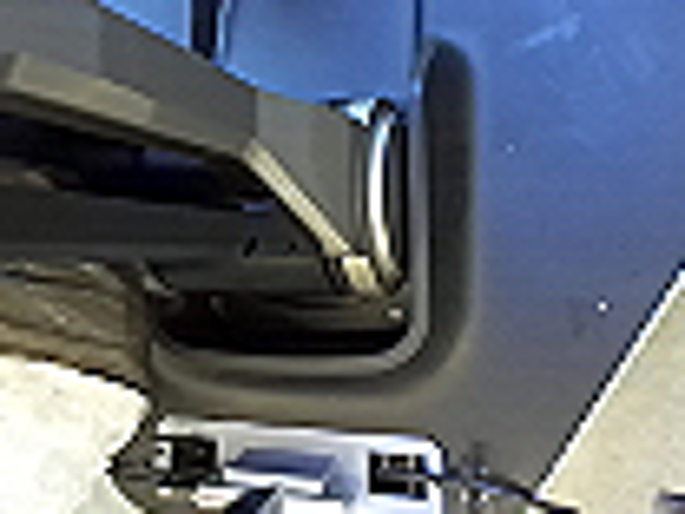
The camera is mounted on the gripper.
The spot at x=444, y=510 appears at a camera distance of 0.36 metres.
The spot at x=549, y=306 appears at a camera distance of 0.35 metres.
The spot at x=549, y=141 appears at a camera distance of 0.36 metres.
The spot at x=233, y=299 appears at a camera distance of 0.41 metres.
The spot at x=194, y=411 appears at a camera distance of 0.43 metres.
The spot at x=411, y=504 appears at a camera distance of 0.36 metres.
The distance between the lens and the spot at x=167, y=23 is 0.51 metres.
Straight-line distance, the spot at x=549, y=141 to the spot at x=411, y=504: 0.24 metres.
